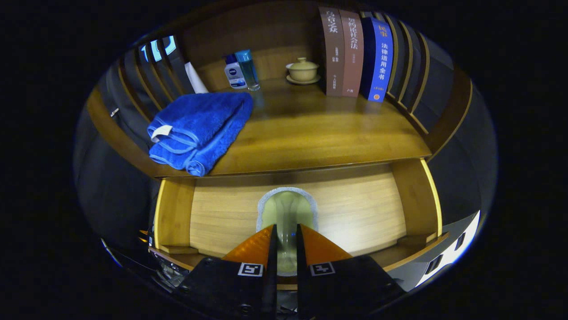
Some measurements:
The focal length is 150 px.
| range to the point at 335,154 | 0.192 metres |
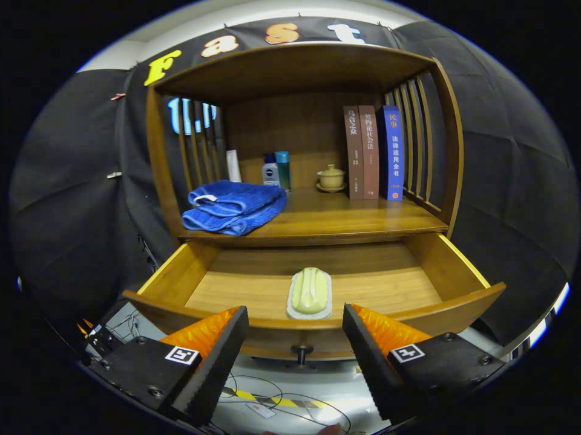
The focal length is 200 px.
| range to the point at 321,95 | 0.512 metres |
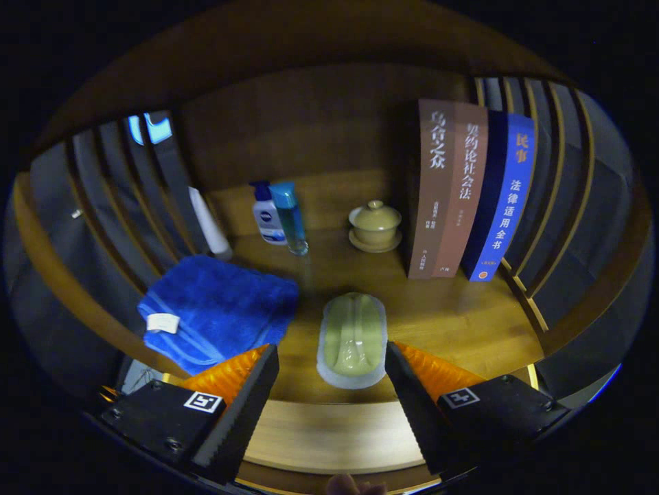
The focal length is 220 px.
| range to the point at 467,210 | 0.216 metres |
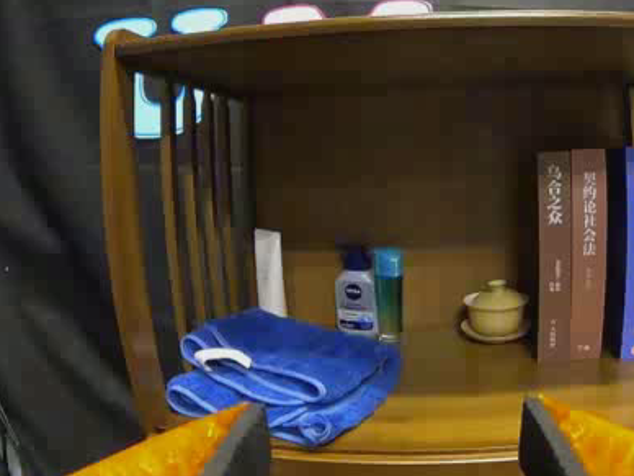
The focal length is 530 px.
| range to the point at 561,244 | 0.514 metres |
